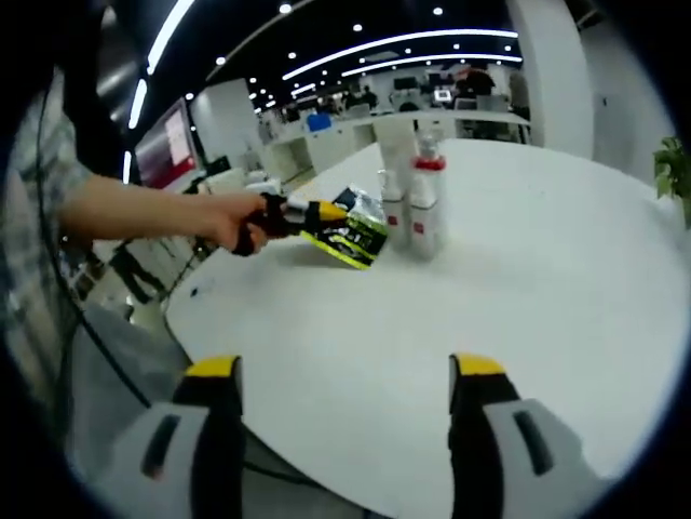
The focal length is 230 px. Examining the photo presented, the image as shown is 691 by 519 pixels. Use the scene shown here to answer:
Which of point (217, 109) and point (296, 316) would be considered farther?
point (217, 109)

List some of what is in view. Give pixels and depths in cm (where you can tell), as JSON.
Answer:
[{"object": "sachet", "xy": [354, 234], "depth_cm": 34.4}, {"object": "white table", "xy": [519, 324], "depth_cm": 17.9}, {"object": "green plant", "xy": [678, 173]}]

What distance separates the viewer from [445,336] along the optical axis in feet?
0.66

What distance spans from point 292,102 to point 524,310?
637.8 centimetres

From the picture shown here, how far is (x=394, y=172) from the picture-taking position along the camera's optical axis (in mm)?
270

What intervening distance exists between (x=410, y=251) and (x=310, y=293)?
0.506 feet

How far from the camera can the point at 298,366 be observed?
21.8 cm

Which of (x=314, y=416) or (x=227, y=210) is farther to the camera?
(x=227, y=210)

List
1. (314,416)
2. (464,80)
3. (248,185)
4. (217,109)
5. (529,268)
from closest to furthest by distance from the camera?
(314,416) < (529,268) < (248,185) < (464,80) < (217,109)

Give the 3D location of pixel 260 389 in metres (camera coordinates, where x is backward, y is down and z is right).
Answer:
(-0.200, 0.141, -0.091)

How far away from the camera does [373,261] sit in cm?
32.3

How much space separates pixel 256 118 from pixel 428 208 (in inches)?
200.38

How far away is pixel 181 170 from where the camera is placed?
48.1 centimetres

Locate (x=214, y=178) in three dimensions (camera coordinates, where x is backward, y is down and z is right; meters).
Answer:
(-1.815, -0.759, -1.263)

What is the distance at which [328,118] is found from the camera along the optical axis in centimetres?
271.3

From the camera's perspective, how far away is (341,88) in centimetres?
476.2

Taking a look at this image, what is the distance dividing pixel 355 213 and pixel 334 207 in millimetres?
37

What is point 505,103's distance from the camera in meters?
2.06
